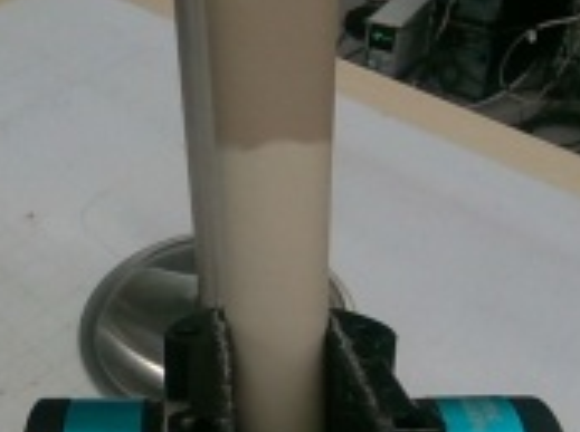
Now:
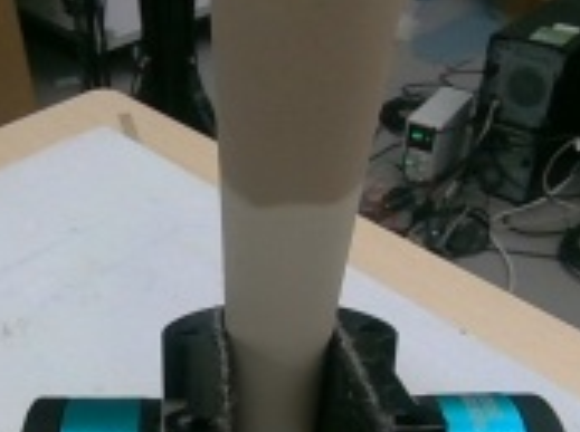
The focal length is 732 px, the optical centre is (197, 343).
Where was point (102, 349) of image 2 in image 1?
[73, 139]
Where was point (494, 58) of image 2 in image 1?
out of view
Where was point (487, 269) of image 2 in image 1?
hidden
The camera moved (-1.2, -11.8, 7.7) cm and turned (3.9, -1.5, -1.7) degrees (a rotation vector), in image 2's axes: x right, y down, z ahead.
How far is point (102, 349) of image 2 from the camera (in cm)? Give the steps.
In image 1: (73, 139)
Lens distortion: small
Corrected for the turn = (73, 139) rotated by (-3.9, 1.5, 1.7) degrees = (100, 189)
Disparity in y = 189 - 349 = -160 px
Pixels from centre = 189 - 343 = -154 px
Depth = (focal length * move down - pixels from centre * move ahead) / disparity = (732 * (-11.8) - (-154) * 7.7) / (-160) = (-8637.6 - (-1185.8)) / (-160) = -7451.8 / (-160) = 46.6 cm
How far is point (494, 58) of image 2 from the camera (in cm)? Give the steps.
In image 1: out of view, so can't triangulate
Estimated depth: about 150.2 cm
